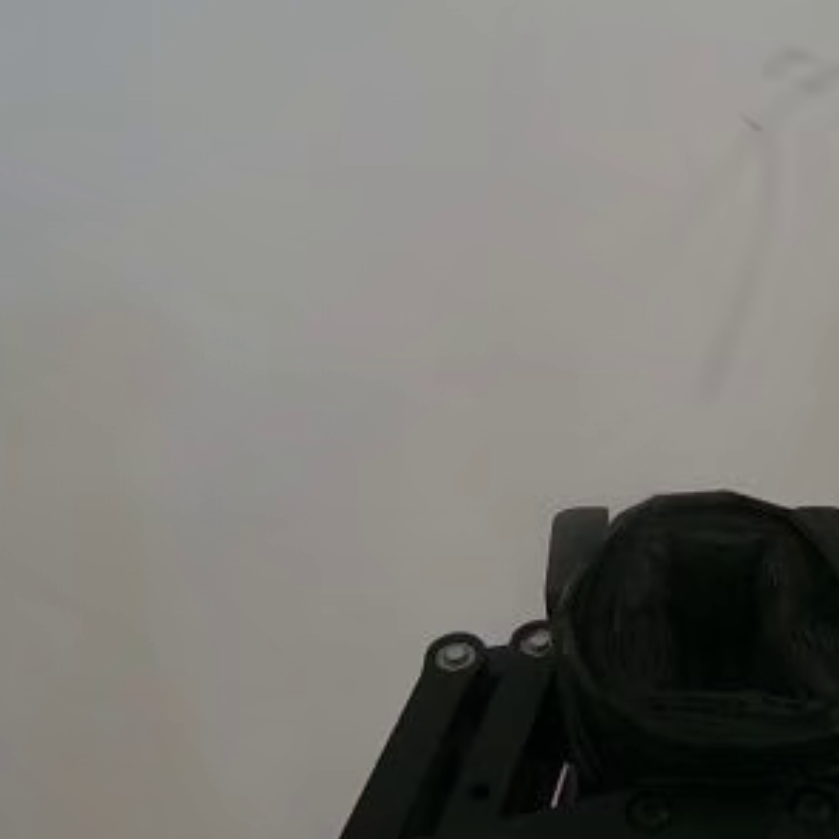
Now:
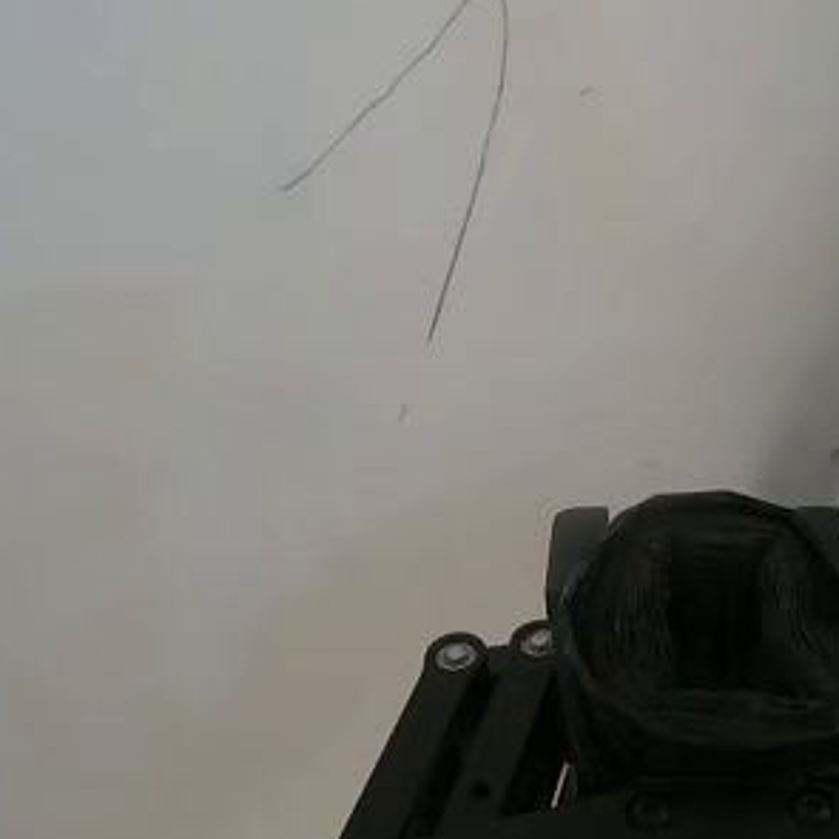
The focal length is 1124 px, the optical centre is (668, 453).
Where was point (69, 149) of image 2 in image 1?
[504, 276]
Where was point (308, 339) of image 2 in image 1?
[627, 401]
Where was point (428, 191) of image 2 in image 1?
[710, 290]
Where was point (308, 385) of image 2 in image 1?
[625, 434]
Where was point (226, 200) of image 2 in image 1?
[585, 304]
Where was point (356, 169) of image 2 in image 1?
[665, 277]
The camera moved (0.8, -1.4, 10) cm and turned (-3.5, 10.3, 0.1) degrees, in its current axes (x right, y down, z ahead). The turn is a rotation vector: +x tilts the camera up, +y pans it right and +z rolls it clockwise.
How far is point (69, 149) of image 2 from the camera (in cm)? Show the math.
Same point in image 1: (504, 276)
Lens distortion: small
Without the rotation = (504, 276) rotated by (3.5, -10.3, -0.1) degrees = (286, 196)
Parallax in x = 286 - 69 = 217 px
Pixels from centre = 286 - 668 = -382 px
Depth = (focal length × move right - pixels from centre × move ahead) / parallax = (1124 × 0.8 - (-382) × 10) / 217 = (899.2 - (-3820)) / 217 = 4719.2 / 217 = 21.7 cm
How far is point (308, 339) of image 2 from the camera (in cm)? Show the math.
Same point in image 1: (627, 401)
Lens distortion: small
Without the rotation = (627, 401) rotated by (3.5, -10.3, -0.1) degrees = (420, 330)
Parallax in x = 420 - 308 = 112 px
Pixels from centre = 420 - 668 = -248 px
Depth = (focal length × move right - pixels from centre × move ahead) / parallax = (1124 × 0.8 - (-248) × 10) / 112 = (899.2 - (-2480)) / 112 = 3379.2 / 112 = 30.2 cm
